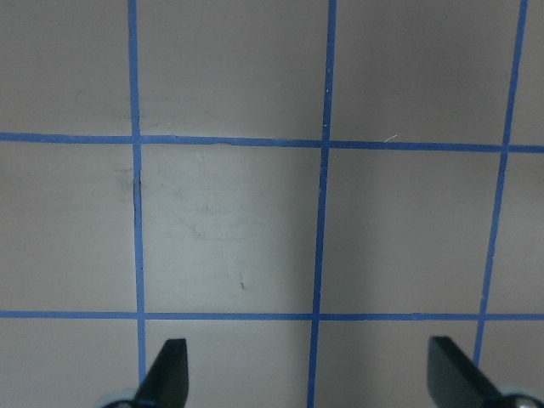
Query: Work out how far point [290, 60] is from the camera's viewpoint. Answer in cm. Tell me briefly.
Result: In this image, the depth of point [290, 60] is roughly 49.0 cm.
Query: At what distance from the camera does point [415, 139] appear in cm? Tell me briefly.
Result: The range from the camera to point [415, 139] is 51.5 cm.
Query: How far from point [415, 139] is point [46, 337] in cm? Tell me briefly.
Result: The segment joining point [46, 337] and point [415, 139] has a length of 56.4 cm.
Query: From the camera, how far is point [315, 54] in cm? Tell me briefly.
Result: Measured from the camera, point [315, 54] is 49.0 cm away.
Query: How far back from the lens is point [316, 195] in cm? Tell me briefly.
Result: The depth of point [316, 195] is 52.1 cm.
